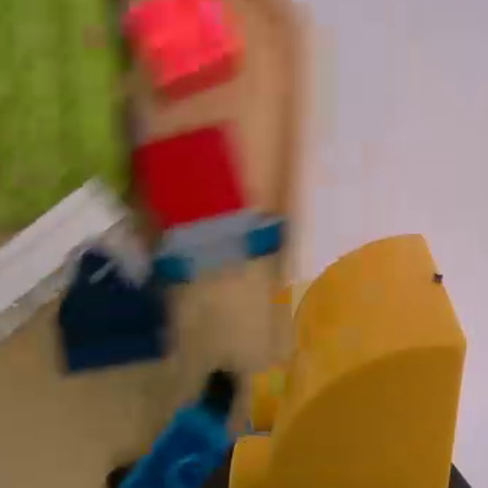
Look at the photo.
(1) Could you tell me whether the darker red block at [188, 180] would fit into a gap 0.07 metres wide? Return a boolean.
Solution: true
(2) Report the depth value at the yellow curved block at [352, 475]. A rough figure will do.
Solution: approximately 0.07 metres
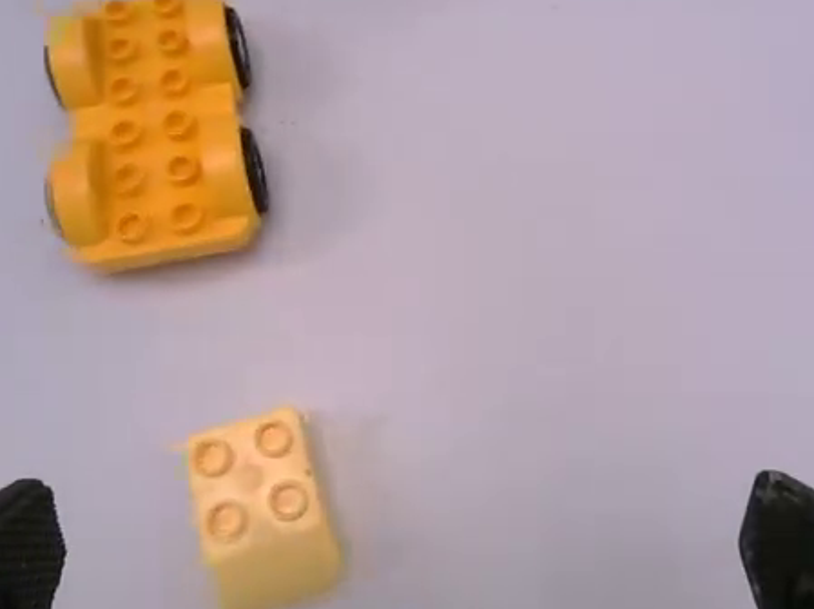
(3) Could you tell me whether the small yellow block at [272, 555] would fit into a gap 0.054 metres wide? Return a boolean.
Solution: true
(4) Report the depth value at the small yellow block at [272, 555]. A rough figure will do.
Solution: approximately 0.17 metres
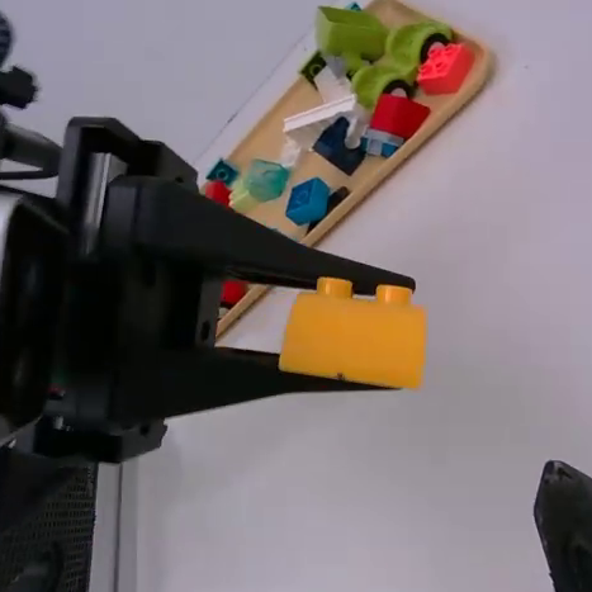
(5) Report the depth value at the yellow block at [345, 336]. A rough figure will do.
Solution: approximately 0.12 metres
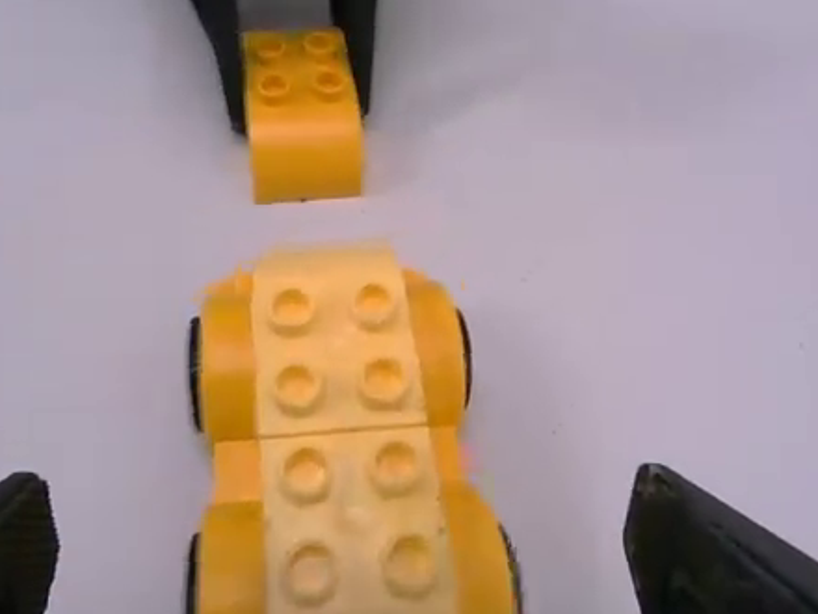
(6) Report the depth value at the block at [300, 86]. A rough figure will do.
Solution: approximately 0.21 metres
